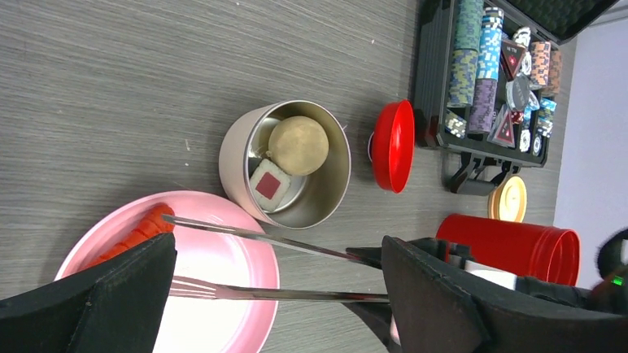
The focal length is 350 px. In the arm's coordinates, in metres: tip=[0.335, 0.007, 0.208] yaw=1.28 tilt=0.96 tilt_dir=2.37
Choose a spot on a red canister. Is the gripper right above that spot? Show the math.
Red canister: pixel (512, 245)
Where the gripper would land: (166, 209)
Gap right in the image: about 0.424 m
Gap up in the image: about -0.064 m
Image right, in the arm's axes = (cos(yaw), sin(yaw)) = (cos(1.28), sin(1.28)) = (0.287, 0.958)
Image up, in the arm's axes = (-sin(yaw), cos(yaw)) = (-0.958, 0.287)
Move = gap right * image right + gap up * image up = 0.424 * (0.287, 0.958) + (-0.064) * (-0.958, 0.287) = (0.183, 0.388) m
Target = tip + move = (0.335, 0.007) + (0.183, 0.388) = (0.518, 0.395) m
Distance to move = sqrt(0.183^2 + 0.388^2) = 0.429 m
Lined up (within 0.02 m)? 0.429 >= 0.02, so no
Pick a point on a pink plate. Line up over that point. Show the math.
Pink plate: pixel (207, 342)
Where the gripper would land: (166, 209)
Gap right in the image: about 0.042 m
Gap up in the image: about -0.135 m
Image right, in the arm's axes = (cos(yaw), sin(yaw)) = (cos(1.28), sin(1.28)) = (0.287, 0.958)
Image up, in the arm's axes = (-sin(yaw), cos(yaw)) = (-0.958, 0.287)
Move = gap right * image right + gap up * image up = 0.042 * (0.287, 0.958) + (-0.135) * (-0.958, 0.287) = (0.141, 0.001) m
Target = tip + move = (0.335, 0.007) + (0.141, 0.001) = (0.476, 0.008) m
Distance to move = sqrt(0.141^2 + 0.001^2) = 0.141 m
Lined up before moving (within 0.02 m)? 0.141 >= 0.02, so no
